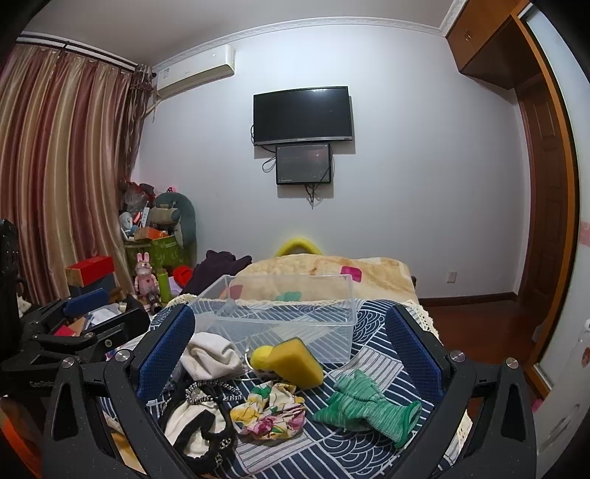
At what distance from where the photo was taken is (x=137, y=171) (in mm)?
1882

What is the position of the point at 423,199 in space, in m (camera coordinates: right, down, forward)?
(0.987, -0.334, 1.442)

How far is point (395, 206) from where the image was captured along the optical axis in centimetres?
150.6

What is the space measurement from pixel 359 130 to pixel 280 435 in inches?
67.20

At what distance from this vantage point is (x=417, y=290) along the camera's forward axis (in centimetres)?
159.6

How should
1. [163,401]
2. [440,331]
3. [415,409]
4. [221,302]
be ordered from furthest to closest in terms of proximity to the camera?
[440,331] → [221,302] → [163,401] → [415,409]

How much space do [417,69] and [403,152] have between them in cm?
80.3

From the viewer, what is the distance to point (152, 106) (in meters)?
1.717

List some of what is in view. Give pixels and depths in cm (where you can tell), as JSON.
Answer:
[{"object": "white pouch", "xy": [210, 356], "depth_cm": 24.7}, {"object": "clear plastic bin", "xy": [280, 321]}, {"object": "blue patterned cloth", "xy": [369, 369]}, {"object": "TV", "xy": [301, 114], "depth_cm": 144.9}, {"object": "floral scrunchie", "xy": [271, 411], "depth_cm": 19.4}, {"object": "yellow sponge", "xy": [297, 361], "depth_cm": 22.0}]

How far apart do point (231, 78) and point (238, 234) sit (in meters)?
1.380

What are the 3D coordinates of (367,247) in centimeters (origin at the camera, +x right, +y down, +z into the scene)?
(58.0, 2.0, 161.7)

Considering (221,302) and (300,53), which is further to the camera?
(300,53)

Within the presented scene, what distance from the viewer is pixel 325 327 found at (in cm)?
26.0

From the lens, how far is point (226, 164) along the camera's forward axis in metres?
1.709

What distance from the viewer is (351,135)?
141.3 cm

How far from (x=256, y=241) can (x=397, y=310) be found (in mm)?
1730

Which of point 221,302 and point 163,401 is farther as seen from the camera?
point 221,302

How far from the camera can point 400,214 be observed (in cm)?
150.9
